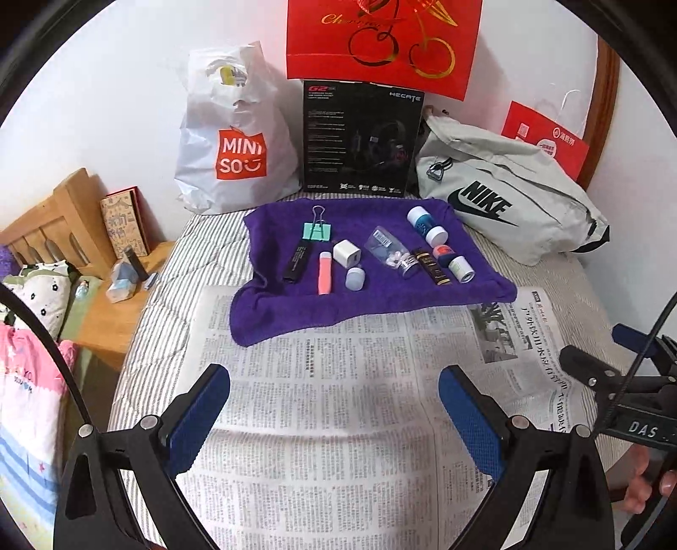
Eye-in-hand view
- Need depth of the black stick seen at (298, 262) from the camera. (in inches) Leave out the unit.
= 13.9
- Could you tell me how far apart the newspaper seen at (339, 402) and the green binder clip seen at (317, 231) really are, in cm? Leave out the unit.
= 25.6
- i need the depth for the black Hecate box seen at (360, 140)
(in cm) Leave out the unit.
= 41.2
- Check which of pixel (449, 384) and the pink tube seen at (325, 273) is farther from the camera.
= pink tube seen at (325, 273)
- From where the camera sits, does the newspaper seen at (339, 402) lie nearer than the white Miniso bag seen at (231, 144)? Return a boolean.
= true
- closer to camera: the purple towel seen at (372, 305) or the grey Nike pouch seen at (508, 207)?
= purple towel
